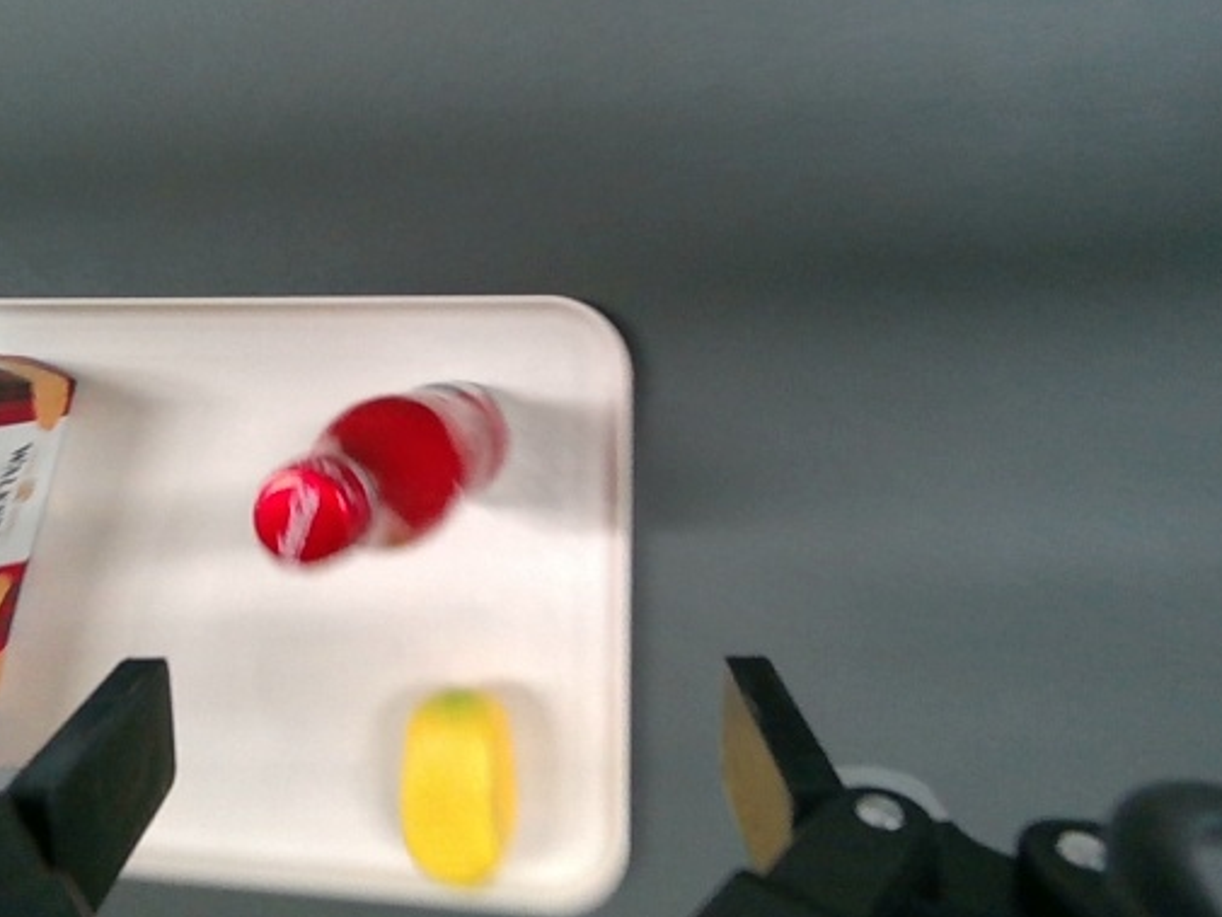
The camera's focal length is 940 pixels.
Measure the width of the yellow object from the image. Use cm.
4.8 cm.
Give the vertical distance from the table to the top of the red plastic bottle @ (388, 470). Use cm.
17.7 cm.
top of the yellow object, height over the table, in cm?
4.8 cm.
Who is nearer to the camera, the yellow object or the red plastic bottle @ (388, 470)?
The red plastic bottle.
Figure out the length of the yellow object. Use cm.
7.5 cm.
